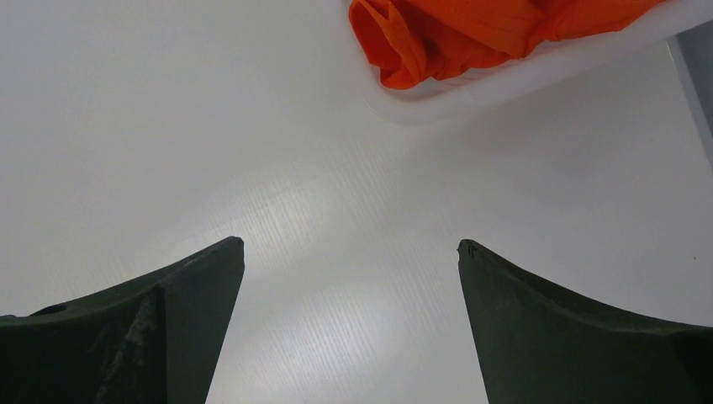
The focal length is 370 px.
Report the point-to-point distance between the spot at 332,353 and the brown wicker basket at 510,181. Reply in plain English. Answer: There isn't a brown wicker basket in this view.
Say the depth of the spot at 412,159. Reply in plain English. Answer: In this image, the depth of the spot at 412,159 is roughly 12.6 inches.
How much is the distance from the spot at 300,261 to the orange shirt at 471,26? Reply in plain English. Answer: Between the spot at 300,261 and the orange shirt at 471,26, the distance is 9.4 inches.
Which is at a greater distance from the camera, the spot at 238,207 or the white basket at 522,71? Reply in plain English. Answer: Of the spot at 238,207 and the white basket at 522,71, the one with the larger depth is the spot at 238,207.
